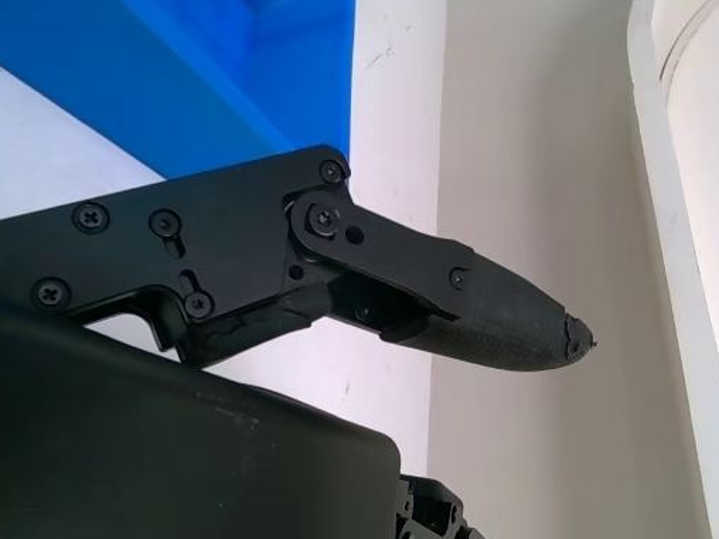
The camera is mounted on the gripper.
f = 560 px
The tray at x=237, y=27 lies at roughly 36.4 cm from the camera.
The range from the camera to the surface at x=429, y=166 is 69.4 cm.
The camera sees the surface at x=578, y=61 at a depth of 74.7 cm.
